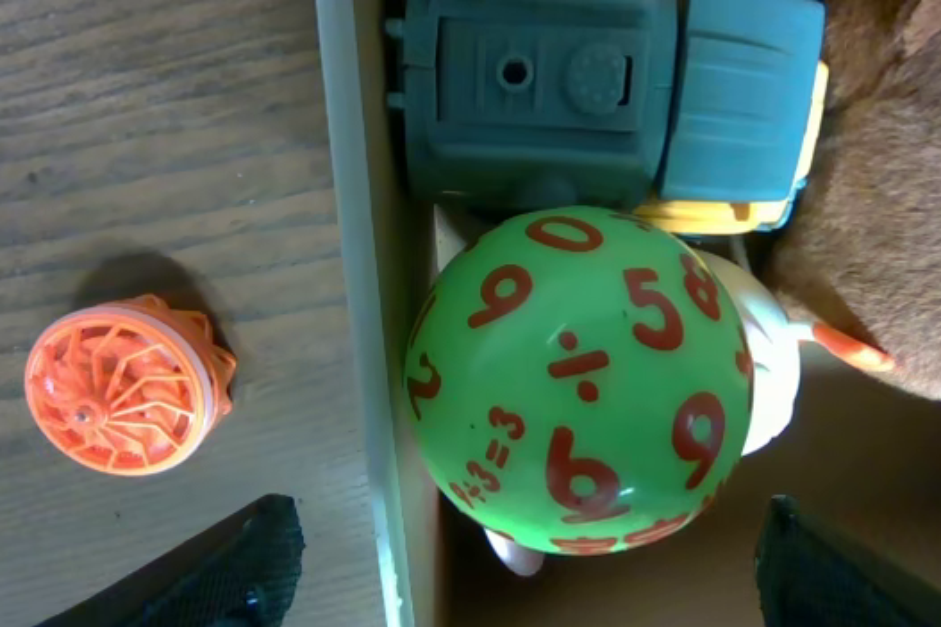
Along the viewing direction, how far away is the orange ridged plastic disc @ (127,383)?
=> 162 mm.
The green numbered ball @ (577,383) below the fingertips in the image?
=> No.
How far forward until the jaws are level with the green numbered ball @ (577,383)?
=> 7 mm.
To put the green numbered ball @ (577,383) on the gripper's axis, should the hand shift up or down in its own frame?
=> Up.
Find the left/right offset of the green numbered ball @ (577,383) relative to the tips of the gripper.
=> 10 mm right.
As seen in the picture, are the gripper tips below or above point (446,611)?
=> Above.
